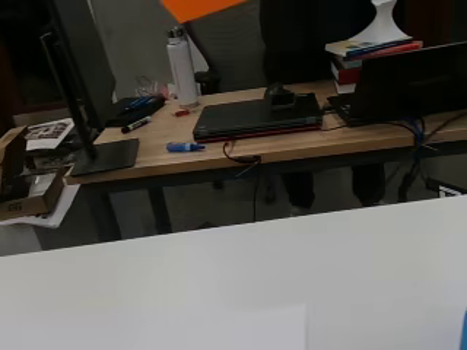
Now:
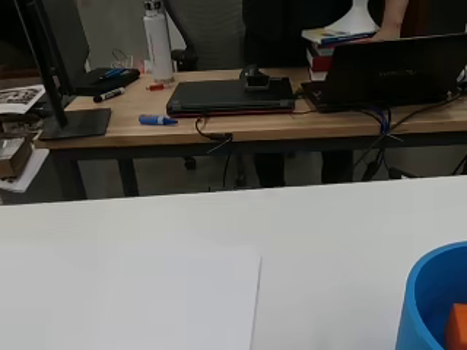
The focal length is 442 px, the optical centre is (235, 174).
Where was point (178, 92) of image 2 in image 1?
[204, 116]
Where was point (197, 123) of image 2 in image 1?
[225, 147]
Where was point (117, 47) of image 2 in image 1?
[141, 74]
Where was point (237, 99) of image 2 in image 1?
[263, 120]
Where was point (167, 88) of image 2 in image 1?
[192, 113]
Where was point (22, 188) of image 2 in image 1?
[56, 223]
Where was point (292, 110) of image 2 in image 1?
[320, 126]
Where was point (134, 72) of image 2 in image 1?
[160, 99]
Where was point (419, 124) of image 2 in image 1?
[456, 132]
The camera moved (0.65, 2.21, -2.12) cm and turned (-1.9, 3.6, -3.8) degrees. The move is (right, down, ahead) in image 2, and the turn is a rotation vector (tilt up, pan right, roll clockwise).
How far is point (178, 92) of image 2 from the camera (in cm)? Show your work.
Match in image 1: (204, 116)
Lens distortion: small
Corrected for the turn = (204, 116) rotated by (1.9, -3.6, 3.8) degrees = (180, 98)
Shift in y = 98 − 92 = 6 px, too small to triangulate
Depth by eye ≈ 132.7 cm
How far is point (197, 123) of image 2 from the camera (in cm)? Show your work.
Match in image 1: (225, 147)
Lens distortion: small
Corrected for the turn = (225, 147) rotated by (1.9, -3.6, 3.8) degrees = (199, 131)
Shift in y = 131 − 123 = 8 px, too small to triangulate
Depth by eye ≈ 120.0 cm
